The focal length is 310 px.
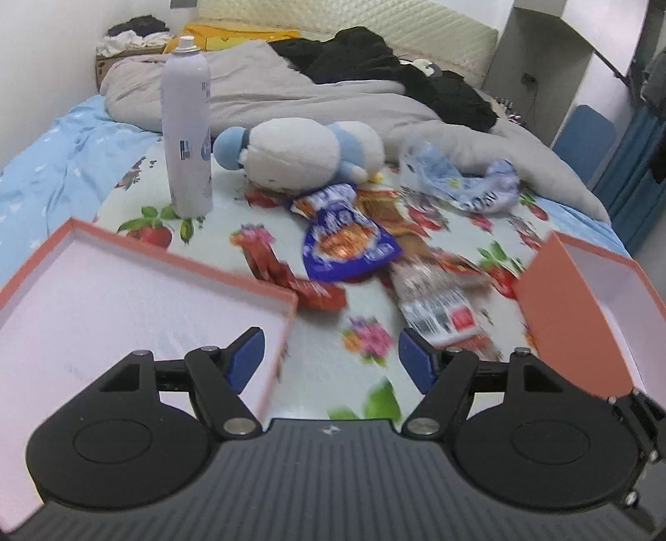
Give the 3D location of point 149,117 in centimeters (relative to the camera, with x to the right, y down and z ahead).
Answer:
(-38.3, -30.3, 52.2)

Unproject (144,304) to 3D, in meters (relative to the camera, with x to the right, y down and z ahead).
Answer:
(-0.191, 0.045, 0.275)

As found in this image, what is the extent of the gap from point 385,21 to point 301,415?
1.917 meters

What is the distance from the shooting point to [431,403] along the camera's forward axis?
0.226ft

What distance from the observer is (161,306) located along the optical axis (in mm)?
280

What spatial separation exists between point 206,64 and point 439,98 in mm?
680

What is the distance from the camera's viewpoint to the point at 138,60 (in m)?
0.703

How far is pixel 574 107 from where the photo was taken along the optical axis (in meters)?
1.293

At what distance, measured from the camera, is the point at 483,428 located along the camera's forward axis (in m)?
0.053

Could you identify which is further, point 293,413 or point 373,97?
point 373,97

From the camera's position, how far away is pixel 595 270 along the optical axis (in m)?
0.402

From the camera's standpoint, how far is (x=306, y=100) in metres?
0.559

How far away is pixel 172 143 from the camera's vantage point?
1.006 feet

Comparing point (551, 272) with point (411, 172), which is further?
point (411, 172)

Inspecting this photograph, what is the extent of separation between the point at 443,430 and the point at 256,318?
26.1 centimetres

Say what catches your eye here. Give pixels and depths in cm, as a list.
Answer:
- crumpled blue-white bag (462,183): 56.1 cm
- silver packet (437,302): 33.9 cm
- plush toy (300,152): 38.1 cm
- red wrapper (287,271): 31.2 cm
- orange box (583,308): 27.6 cm
- white spray bottle (186,129): 29.8 cm

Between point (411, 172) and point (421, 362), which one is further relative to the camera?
point (411, 172)

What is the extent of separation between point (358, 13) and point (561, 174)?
1.406m
